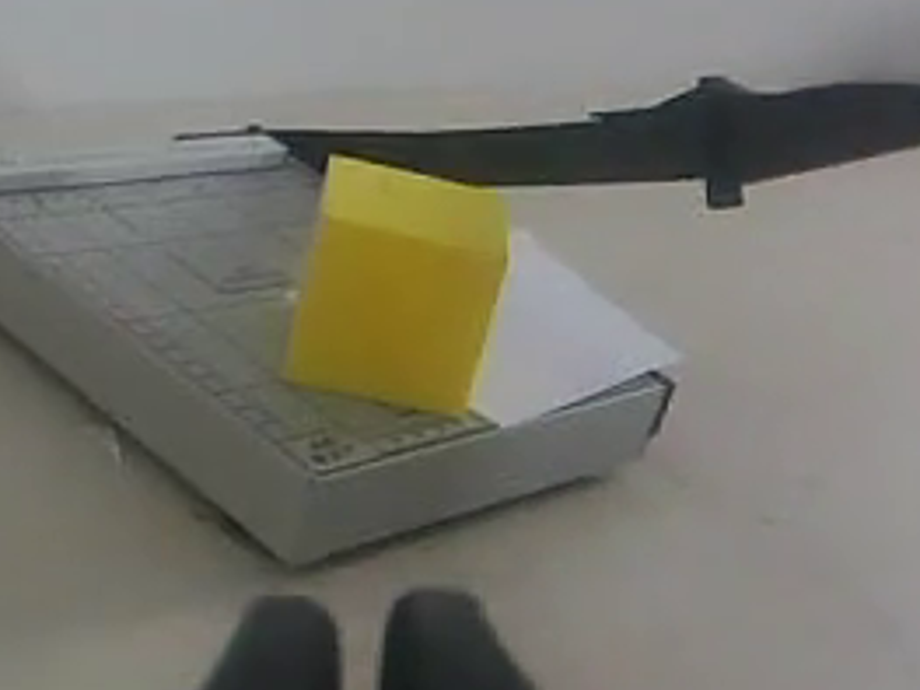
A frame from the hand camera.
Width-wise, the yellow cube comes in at 0.06 m.
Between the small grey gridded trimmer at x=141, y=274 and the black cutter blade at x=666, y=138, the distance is 0.19 m.
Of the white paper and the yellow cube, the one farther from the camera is the white paper.
